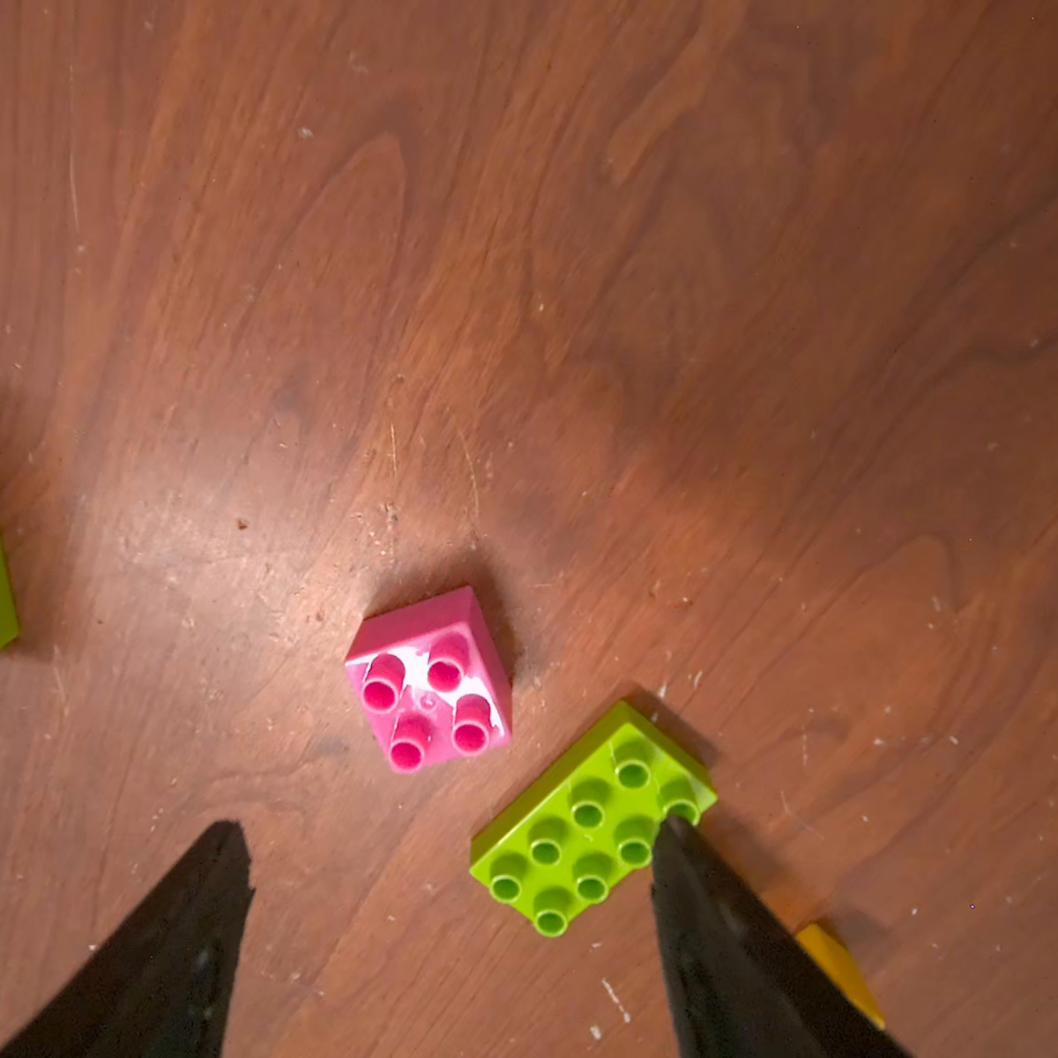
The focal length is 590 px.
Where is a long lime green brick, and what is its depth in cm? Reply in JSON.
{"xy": [572, 835], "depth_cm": 16.0}
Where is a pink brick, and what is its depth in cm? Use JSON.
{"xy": [425, 670], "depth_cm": 13.9}
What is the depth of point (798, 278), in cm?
12.4
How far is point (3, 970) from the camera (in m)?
0.217
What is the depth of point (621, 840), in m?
0.153
